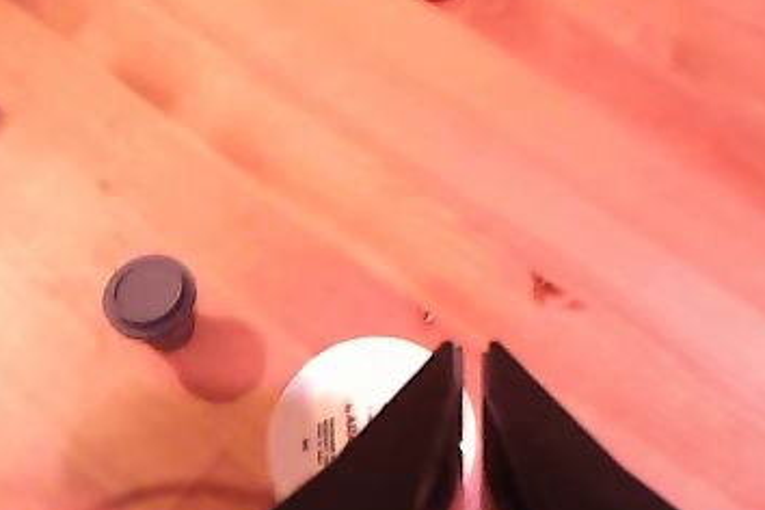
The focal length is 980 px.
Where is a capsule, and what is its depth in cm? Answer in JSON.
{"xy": [152, 294], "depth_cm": 39.9}
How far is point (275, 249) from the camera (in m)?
0.455
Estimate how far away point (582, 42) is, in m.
0.519
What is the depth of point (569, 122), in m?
0.493
